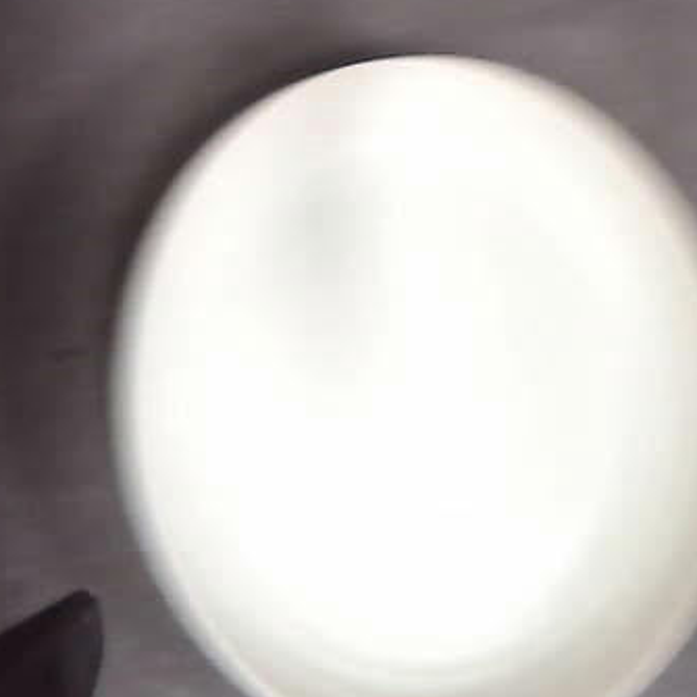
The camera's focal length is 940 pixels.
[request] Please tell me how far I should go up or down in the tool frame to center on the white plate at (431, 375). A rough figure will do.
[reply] 1 inch down
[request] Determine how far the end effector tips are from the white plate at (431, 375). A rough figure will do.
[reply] approximately 7 inches
